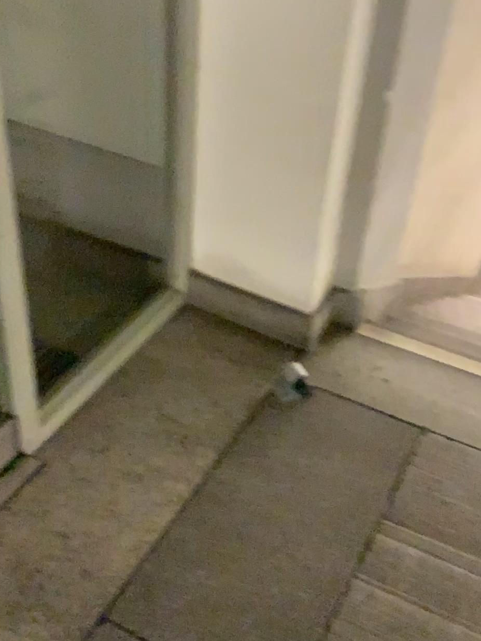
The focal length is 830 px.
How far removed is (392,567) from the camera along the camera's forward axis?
162cm

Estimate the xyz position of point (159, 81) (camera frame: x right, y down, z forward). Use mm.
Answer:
(-210, -617, 2122)

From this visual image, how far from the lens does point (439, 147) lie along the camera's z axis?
8.90 ft

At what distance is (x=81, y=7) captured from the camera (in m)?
2.12

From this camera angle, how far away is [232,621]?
1501 millimetres

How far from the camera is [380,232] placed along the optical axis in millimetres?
2093

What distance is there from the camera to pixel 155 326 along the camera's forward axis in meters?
2.15

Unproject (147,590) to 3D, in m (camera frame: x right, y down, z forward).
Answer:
(-0.17, 0.50, 1.54)

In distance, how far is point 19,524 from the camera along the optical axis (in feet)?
5.38

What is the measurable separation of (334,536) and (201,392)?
0.49 metres

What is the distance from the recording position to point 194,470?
1781mm

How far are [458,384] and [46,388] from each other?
1.00 metres

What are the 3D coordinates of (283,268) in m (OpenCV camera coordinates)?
(0.11, -0.13, 2.08)

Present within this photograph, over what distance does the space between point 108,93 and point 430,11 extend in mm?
876

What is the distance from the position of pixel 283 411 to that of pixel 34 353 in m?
0.60

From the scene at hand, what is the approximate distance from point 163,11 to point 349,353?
0.97m

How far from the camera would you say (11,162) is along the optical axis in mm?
2540

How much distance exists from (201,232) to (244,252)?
125 millimetres
